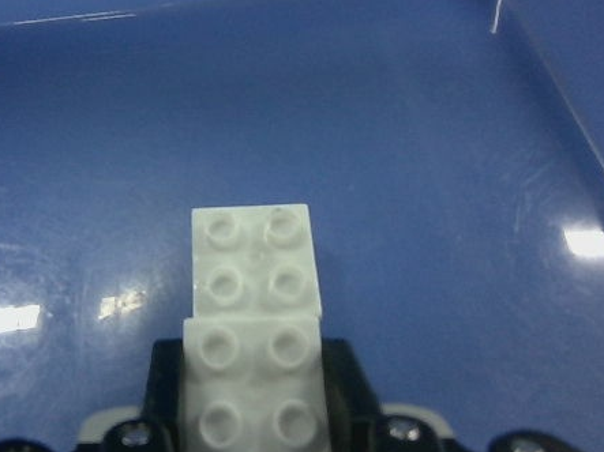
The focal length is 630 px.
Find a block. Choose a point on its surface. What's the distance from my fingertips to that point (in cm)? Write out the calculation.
Where the fingertips would meet: at (252, 383), depth ≈ 16.0 cm
Block: at (254, 267), depth ≈ 16.3 cm
Forward = object depth − fingertip depth = 16.3 − 16.0 = 0.3 cm
Right of the fingertips ≈ 0.1 cm
Down from the fingertips ≈ -2.9 cm
Distance = √(forward² + right² + down²) = √(0.3² + 0.1² + (-2.9)²) = 2.9 cm
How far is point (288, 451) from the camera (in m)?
0.13
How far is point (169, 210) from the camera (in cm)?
19.7
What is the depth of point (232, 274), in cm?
16.0
